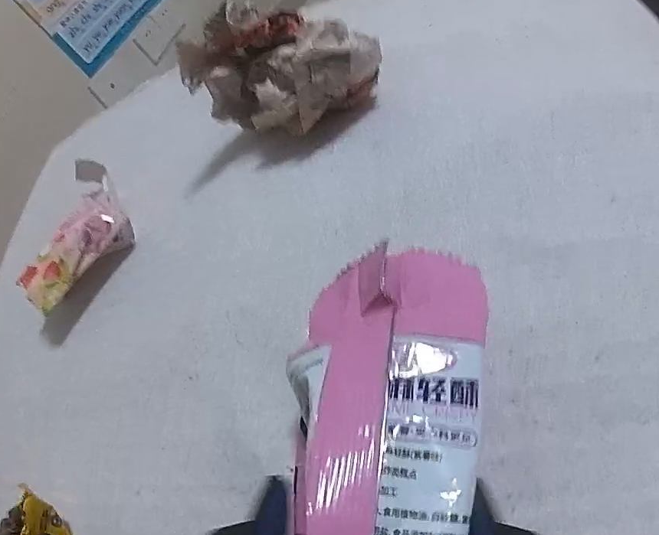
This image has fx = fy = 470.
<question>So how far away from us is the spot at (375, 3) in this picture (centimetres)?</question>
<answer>33 cm</answer>
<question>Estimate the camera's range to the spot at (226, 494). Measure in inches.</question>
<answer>7 in</answer>
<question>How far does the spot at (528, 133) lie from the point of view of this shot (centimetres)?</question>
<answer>21 cm</answer>
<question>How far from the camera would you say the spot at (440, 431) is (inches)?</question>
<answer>4 in</answer>
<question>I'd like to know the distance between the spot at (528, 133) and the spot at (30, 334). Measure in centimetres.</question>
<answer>34 cm</answer>
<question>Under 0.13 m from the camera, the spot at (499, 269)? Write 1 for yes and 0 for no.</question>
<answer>0</answer>
